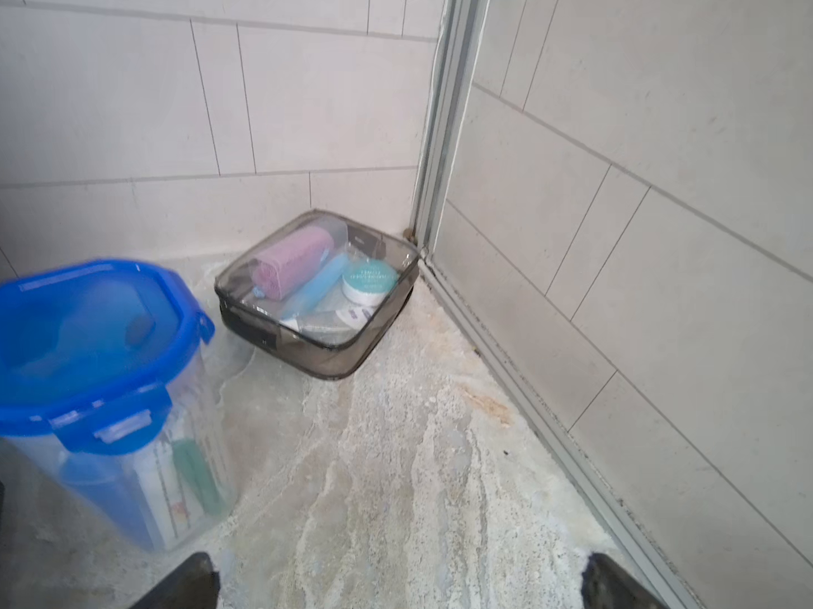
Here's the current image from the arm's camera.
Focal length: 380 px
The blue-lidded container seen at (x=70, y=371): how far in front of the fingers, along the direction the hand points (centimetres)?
6 centimetres
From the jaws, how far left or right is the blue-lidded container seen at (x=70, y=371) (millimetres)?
left by 116 millimetres
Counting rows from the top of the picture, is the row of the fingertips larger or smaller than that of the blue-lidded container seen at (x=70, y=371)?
larger
